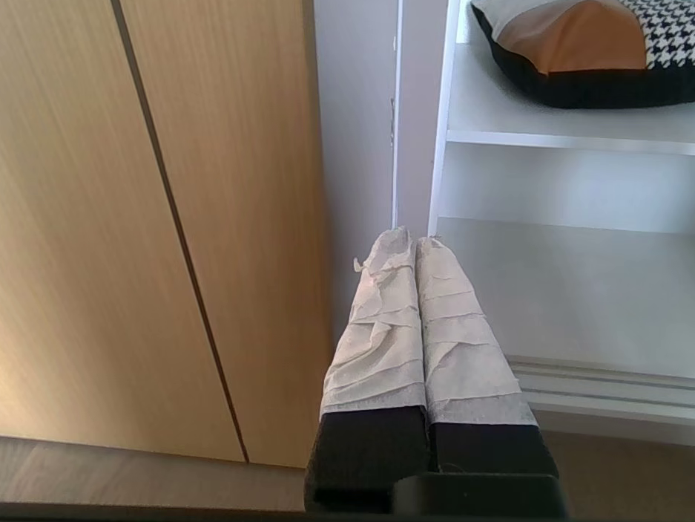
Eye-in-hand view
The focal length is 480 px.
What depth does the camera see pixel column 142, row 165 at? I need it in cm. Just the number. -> 48.4
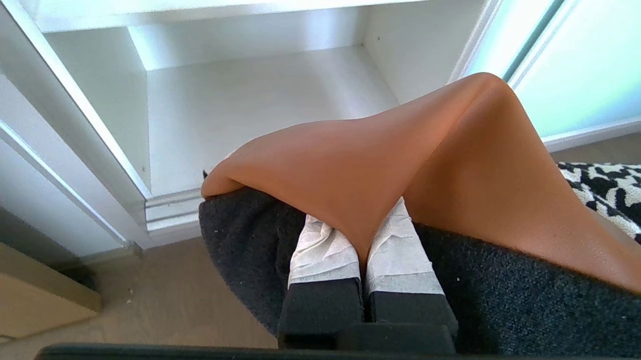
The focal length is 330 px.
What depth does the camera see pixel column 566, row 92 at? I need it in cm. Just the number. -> 94.1
